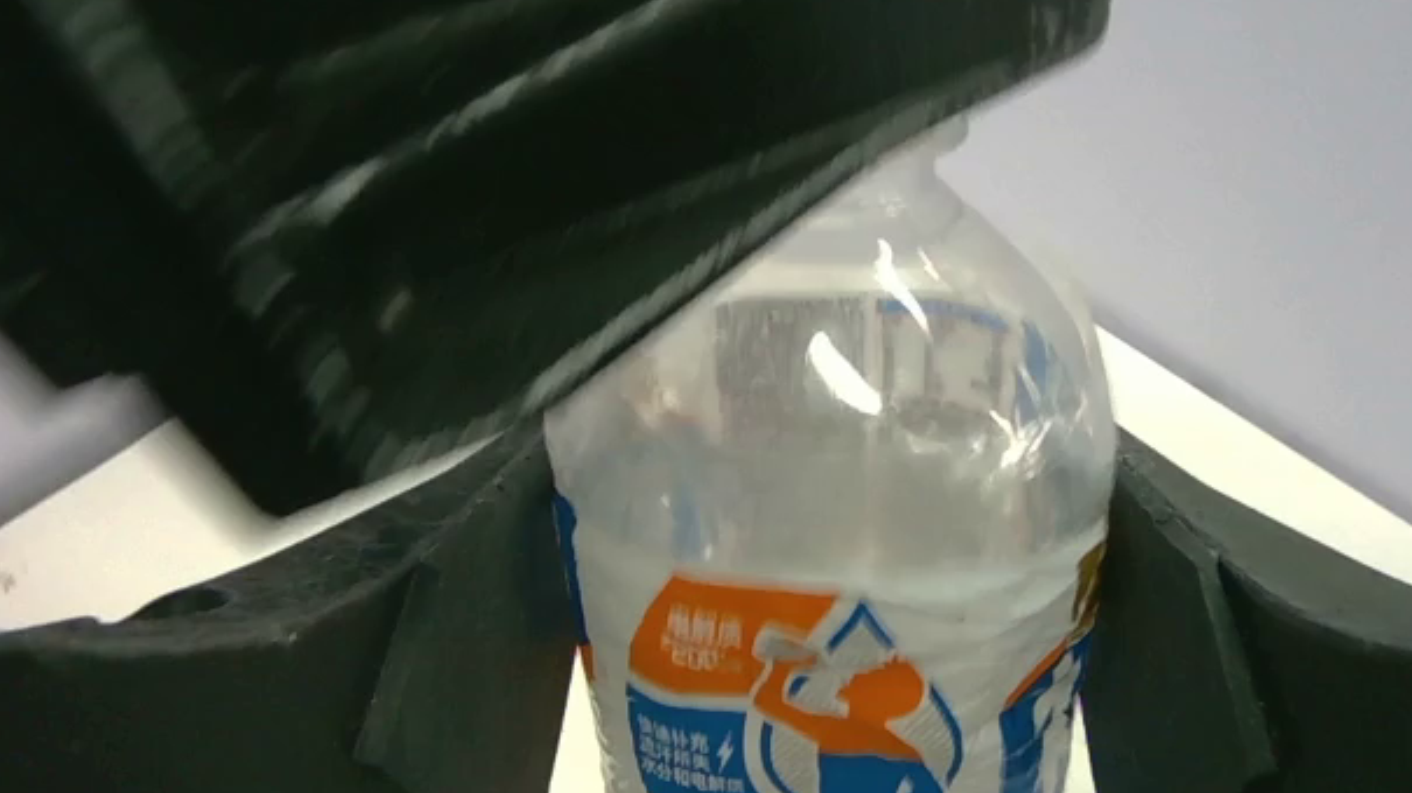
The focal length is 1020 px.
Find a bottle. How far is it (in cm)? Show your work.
Pixel: (832, 458)
Edge pixels: (556, 485), (1112, 485)
Span in the image = 1112 - 556 = 556 px
True span: about 5.9 cm
Distance = focal length * true span / span in the image = 1020 * 5.9 / 556 = 10.8 cm
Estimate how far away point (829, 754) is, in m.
0.105
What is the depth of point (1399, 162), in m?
0.717
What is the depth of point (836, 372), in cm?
10.1
